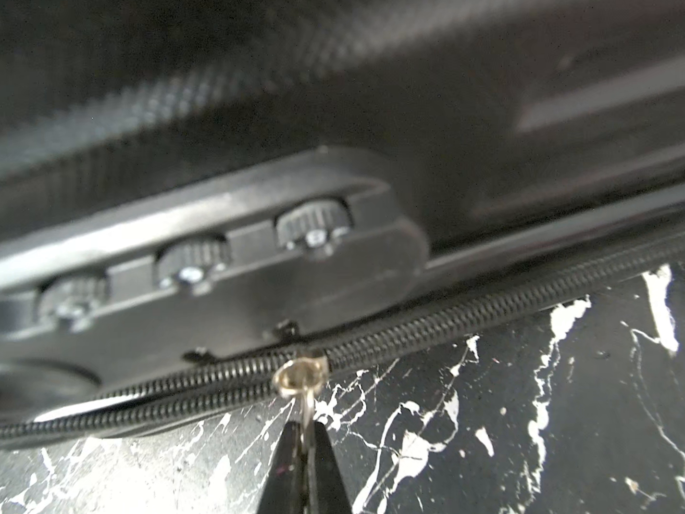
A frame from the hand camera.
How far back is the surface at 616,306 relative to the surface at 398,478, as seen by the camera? 4 centimetres
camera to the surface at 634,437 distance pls 17 centimetres
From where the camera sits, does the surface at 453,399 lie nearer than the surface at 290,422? nope
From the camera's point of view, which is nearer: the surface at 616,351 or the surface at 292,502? the surface at 292,502
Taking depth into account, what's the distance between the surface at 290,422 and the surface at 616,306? 20 centimetres
